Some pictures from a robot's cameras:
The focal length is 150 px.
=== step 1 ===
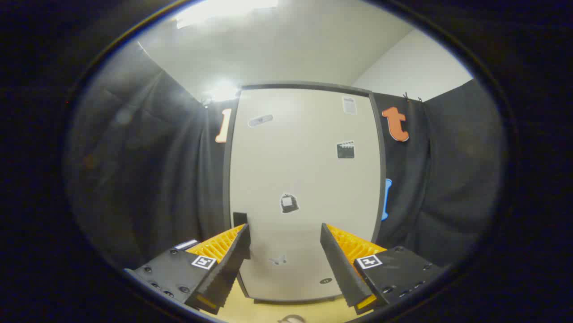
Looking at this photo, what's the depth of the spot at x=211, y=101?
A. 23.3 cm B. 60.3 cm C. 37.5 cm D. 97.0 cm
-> D.
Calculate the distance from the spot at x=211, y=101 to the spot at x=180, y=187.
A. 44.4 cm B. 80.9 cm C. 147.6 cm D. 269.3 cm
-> B.
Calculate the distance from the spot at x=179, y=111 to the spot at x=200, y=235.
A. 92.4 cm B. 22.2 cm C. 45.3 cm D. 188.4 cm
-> A.
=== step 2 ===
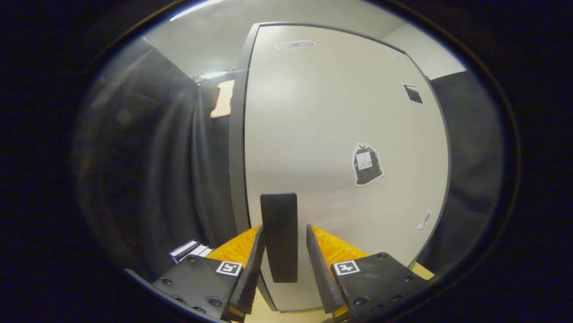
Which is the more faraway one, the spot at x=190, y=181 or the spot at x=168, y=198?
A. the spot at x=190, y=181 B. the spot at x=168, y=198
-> A.
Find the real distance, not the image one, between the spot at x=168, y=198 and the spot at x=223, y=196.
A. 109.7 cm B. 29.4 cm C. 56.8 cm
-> B.
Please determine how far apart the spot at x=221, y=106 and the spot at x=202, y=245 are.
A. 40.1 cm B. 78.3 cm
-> B.
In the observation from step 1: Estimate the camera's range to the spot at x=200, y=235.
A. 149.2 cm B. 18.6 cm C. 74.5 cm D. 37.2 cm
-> C.
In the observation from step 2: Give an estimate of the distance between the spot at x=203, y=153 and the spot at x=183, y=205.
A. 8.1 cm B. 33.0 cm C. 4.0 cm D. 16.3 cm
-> B.
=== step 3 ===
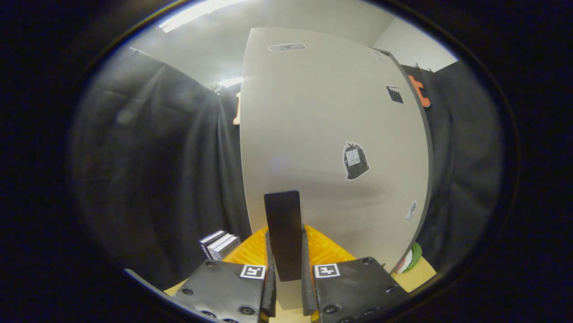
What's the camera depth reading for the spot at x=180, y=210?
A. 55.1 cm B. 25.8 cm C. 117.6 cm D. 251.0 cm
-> A.
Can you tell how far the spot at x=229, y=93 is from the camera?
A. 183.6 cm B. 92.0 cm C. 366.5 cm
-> B.
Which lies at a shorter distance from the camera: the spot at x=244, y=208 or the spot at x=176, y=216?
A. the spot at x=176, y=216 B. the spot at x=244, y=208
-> A.
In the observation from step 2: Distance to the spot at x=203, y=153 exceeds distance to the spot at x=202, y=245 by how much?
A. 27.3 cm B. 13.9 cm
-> A.
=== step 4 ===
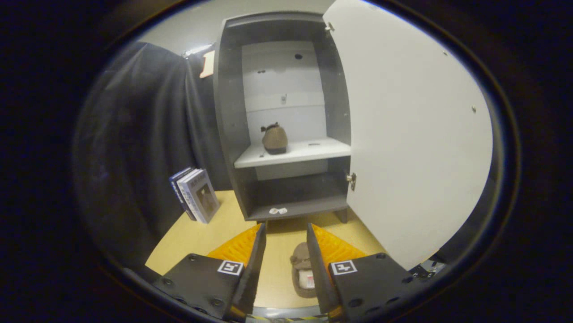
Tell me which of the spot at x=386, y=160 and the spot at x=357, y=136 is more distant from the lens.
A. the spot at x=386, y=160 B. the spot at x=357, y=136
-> B.
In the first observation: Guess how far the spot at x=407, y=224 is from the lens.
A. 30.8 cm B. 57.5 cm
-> B.
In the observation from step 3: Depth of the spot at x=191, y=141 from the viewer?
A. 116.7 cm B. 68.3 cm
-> B.
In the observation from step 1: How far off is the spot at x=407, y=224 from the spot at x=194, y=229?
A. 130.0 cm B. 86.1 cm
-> A.
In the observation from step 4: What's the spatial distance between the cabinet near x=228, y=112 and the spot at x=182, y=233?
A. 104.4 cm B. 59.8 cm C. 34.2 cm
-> B.
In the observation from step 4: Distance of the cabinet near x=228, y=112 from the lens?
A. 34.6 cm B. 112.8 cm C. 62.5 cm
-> A.
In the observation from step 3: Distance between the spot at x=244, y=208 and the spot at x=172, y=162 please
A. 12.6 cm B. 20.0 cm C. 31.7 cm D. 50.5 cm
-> D.
